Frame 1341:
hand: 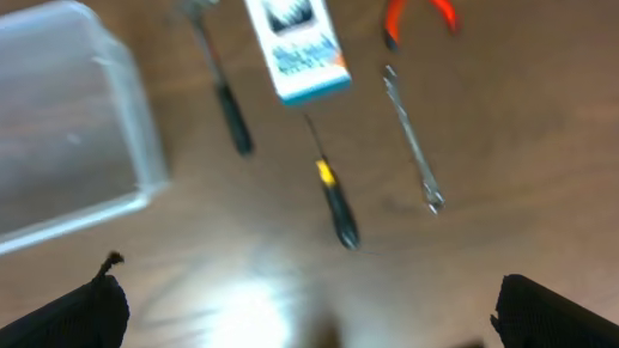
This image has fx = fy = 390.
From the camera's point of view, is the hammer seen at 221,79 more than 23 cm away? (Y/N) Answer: Y.
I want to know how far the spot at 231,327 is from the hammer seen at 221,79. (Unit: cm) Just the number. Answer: 27.6
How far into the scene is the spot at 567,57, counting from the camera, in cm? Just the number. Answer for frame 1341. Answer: 43.4
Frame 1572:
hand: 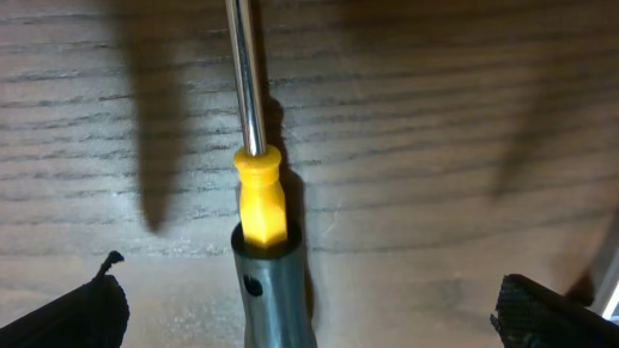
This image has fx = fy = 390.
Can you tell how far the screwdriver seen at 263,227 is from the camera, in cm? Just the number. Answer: 9.1
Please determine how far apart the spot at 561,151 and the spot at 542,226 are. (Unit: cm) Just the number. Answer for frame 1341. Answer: 8.9
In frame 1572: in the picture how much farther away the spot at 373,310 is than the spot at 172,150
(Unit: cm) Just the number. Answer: 4.0
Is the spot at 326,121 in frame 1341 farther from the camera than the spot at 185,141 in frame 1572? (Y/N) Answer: Y.
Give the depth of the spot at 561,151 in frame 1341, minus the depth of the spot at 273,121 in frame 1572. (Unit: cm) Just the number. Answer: 34.9
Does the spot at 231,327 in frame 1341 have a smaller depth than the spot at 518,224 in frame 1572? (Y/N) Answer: N.
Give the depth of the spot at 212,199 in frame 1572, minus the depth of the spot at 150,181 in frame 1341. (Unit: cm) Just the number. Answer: -28.0
